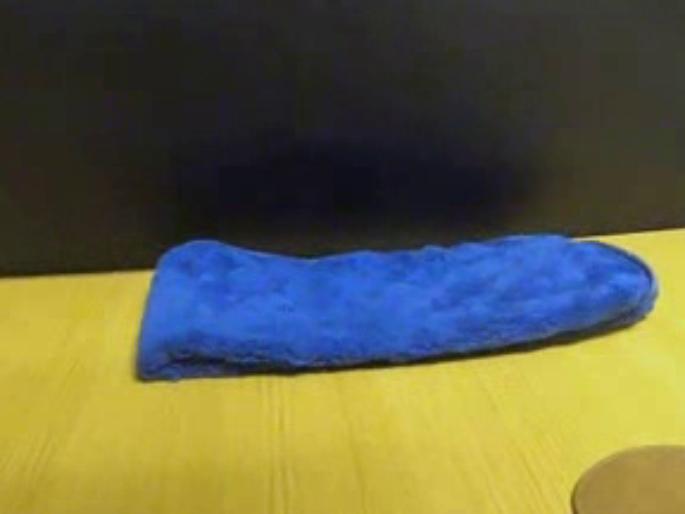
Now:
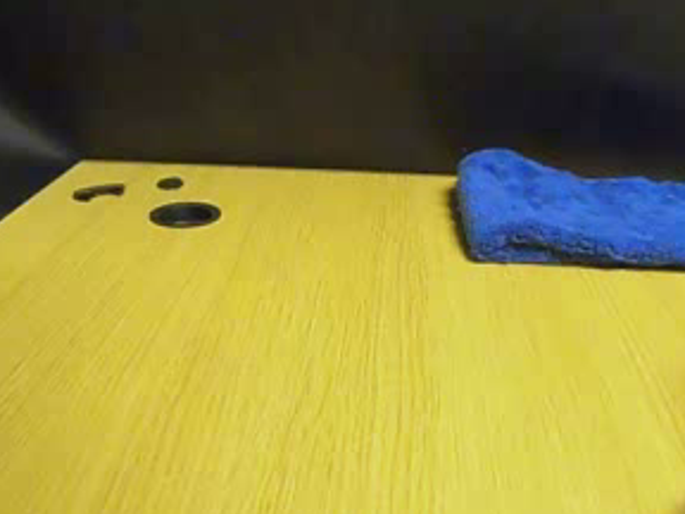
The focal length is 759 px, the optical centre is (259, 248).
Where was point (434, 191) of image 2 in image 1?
[136, 295]
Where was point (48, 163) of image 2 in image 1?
out of view
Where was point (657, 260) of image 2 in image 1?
[354, 357]
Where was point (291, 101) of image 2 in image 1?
out of view
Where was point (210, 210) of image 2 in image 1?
out of view
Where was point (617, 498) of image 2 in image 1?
out of view
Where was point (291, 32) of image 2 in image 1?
out of view
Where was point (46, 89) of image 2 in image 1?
out of view
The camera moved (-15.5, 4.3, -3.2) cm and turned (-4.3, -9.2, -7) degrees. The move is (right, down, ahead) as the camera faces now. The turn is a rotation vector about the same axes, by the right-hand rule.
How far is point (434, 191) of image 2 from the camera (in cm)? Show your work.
Match in image 1: (136, 295)
Lens distortion: too large to triangulate
Depth by eye ≈ 63.7 cm
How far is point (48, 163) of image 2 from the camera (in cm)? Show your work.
Match in image 1: out of view, so can't triangulate
Depth by eye ≈ 70.7 cm
